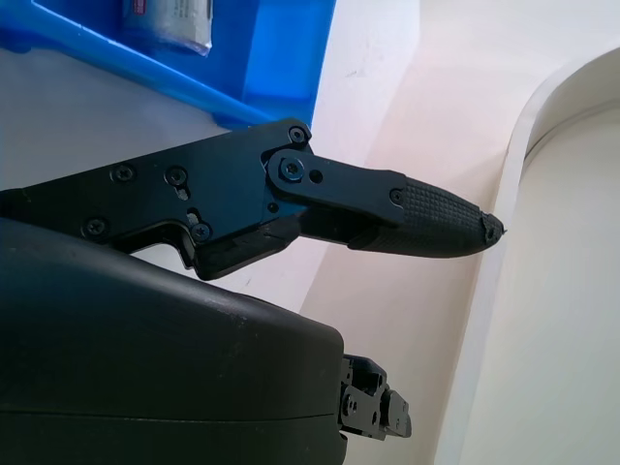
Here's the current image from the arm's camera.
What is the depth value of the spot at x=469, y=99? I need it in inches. 35.2
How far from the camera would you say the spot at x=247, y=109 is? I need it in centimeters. 21.8
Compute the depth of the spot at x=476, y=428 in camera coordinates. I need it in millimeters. 623
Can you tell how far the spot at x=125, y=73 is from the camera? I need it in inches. 7.7
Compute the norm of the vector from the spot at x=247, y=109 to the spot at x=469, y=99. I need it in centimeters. 82.2
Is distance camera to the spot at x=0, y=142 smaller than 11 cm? No
